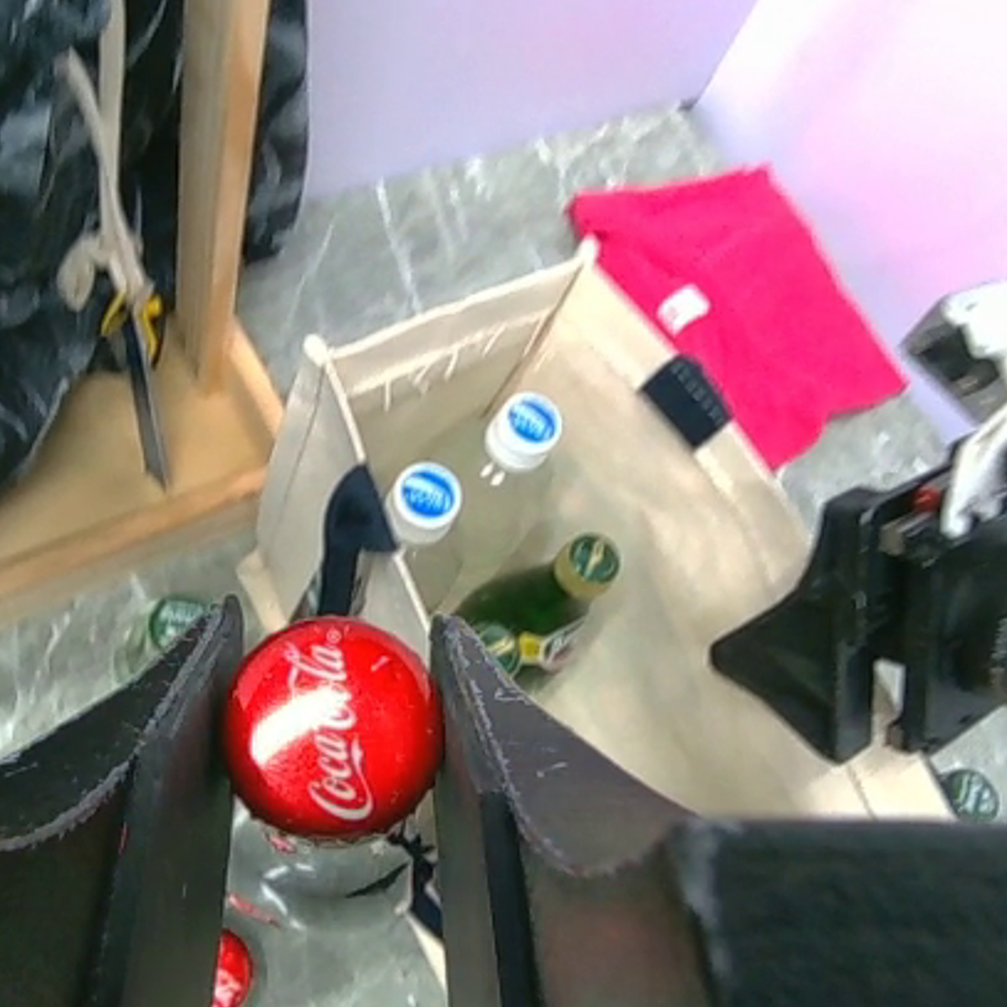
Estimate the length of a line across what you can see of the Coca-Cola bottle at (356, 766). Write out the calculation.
Physical size ~ 1.9 cm
Endpoints: (231, 776), (438, 760)
Size in the image = sqrt((438 - 231)**2 + (776 - 760)**2) = 208 px
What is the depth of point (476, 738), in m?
0.099
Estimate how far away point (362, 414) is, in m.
0.424
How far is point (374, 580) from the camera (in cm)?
37.5
